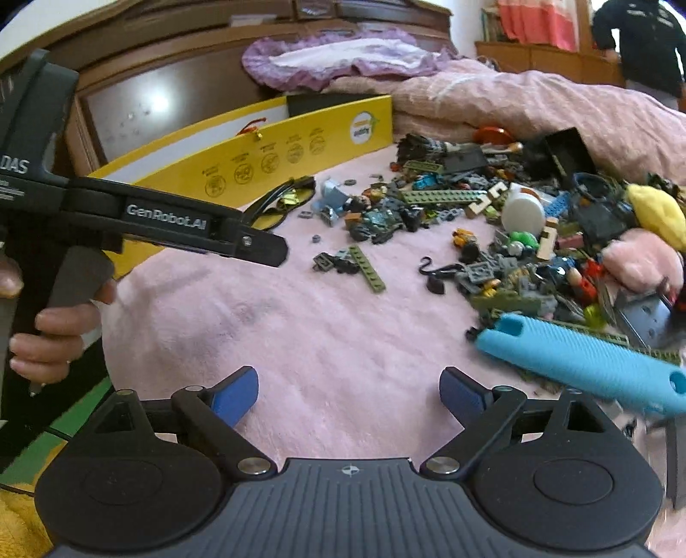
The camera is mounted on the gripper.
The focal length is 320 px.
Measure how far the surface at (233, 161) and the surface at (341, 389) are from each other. 30.8 cm
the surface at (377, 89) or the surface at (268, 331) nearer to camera the surface at (268, 331)
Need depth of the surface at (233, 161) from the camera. 34.6 cm
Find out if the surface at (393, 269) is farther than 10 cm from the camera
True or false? true
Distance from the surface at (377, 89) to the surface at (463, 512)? 62.6 cm
